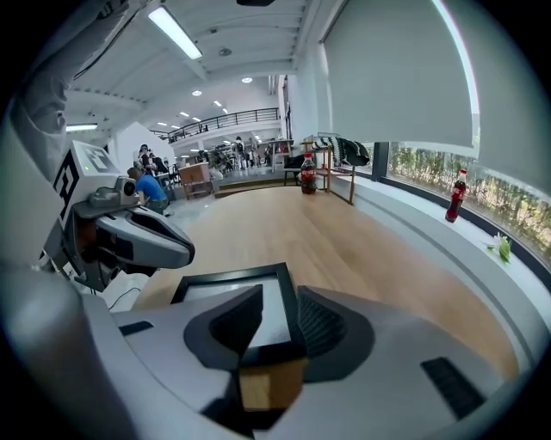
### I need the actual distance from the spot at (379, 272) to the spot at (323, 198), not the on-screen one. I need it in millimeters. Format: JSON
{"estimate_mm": 355}

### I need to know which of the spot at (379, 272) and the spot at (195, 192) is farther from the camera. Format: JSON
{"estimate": "spot at (195, 192)"}

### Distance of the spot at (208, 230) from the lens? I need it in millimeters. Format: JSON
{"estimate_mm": 310}

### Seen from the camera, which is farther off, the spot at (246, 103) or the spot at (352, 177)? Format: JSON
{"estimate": "spot at (246, 103)"}

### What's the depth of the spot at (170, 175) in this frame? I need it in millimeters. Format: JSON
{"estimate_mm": 3204}

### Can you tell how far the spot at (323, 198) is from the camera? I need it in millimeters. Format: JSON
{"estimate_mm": 467}

